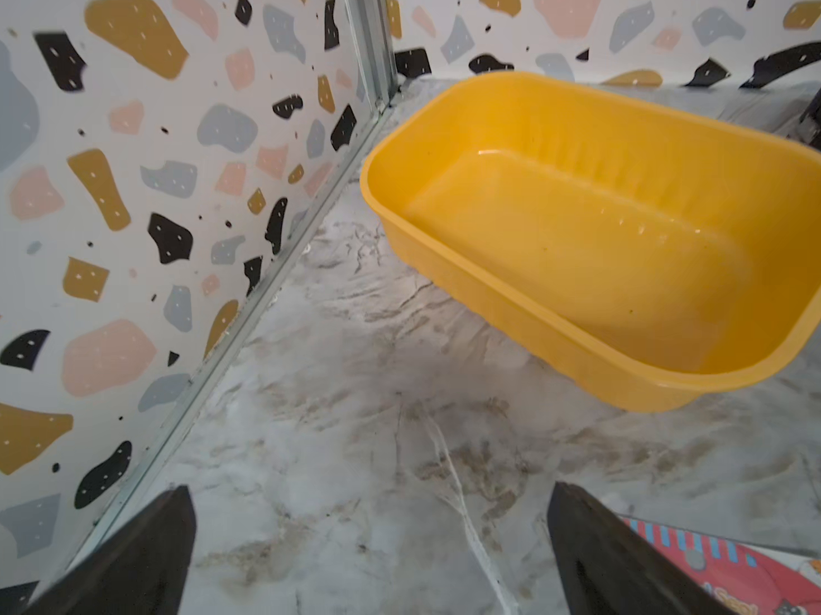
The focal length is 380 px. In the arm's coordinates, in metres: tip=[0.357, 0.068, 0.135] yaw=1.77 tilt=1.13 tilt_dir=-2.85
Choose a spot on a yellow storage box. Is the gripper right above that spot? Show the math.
Yellow storage box: at (597, 248)
Spot straight below the gripper: (418, 555)
Gap right in the picture ≈ 0.140 m
Gap up in the picture ≈ 0.167 m
Picture right, in the arm's axes = (cos(yaw), sin(yaw)) = (cos(1.77), sin(1.77)) = (-0.198, 0.980)
Picture up, in the arm's axes = (-sin(yaw), cos(yaw)) = (-0.980, -0.198)
Move = gap right · picture right + gap up · picture up = 0.140 · (-0.198, 0.980) + 0.167 · (-0.980, -0.198) = (-0.191, 0.104) m
New position = tip + move = (0.357, 0.068) + (-0.191, 0.104) = (0.166, 0.172) m
Length of the move = √((-0.191)² + 0.104²) = 0.217 m
Lined up (within 0.02 m)? 0.217 ≥ 0.02, so no
